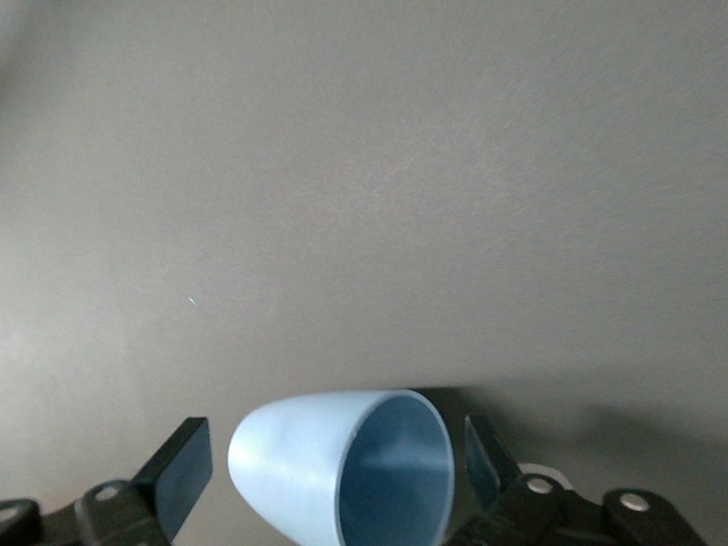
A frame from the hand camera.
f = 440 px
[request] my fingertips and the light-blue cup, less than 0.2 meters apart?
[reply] Yep.
